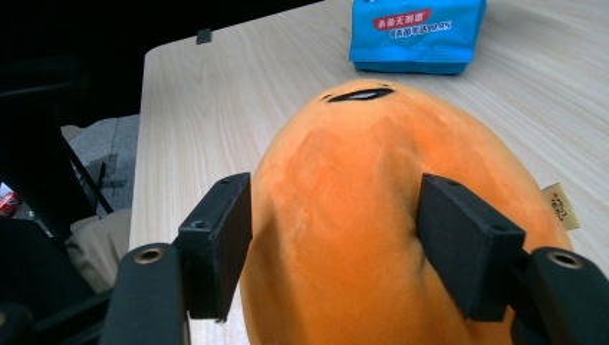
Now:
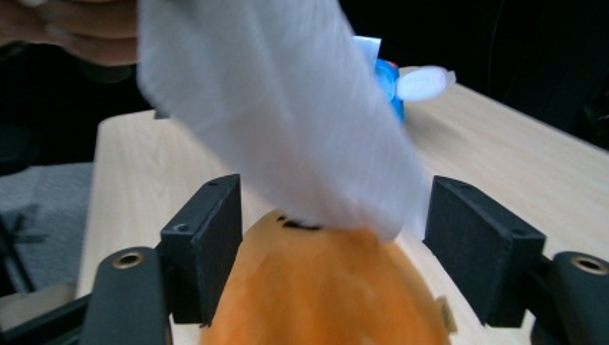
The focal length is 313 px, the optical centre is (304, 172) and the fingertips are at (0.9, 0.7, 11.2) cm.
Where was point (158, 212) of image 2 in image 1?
[204, 131]
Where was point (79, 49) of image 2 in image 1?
out of view
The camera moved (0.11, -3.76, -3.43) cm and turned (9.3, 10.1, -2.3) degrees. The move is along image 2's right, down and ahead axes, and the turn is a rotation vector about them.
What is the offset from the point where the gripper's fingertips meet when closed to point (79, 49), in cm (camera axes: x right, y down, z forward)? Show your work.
Same point in image 1: out of view, so can't triangulate
Depth ~ 15.5 cm
Right of the camera = (x - centre x) * depth / focal length = (79 - 304) * 15.5 / 313 = -11.1 cm
Down from the camera = (y - centre y) * depth / focal length = (49 - 172) * 15.5 / 313 = -6.1 cm
From the fingertips = (right, down, depth) - fingertips = (-11.1, -6.1, 15.5) - (0.9, 0.7, 11.2) = (-12.0, -6.8, 4.3) cm
Between the fingers? no
